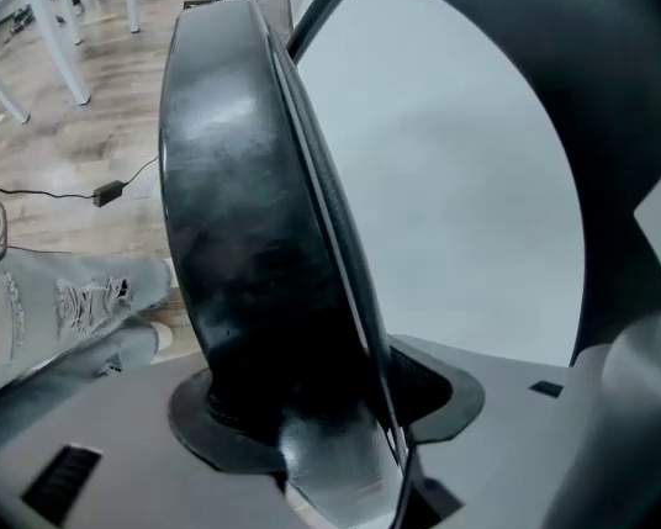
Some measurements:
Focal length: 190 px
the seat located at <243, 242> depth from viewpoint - 0.069 meters
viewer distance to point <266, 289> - 0.072 meters
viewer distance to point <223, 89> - 0.062 meters
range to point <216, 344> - 0.073 meters
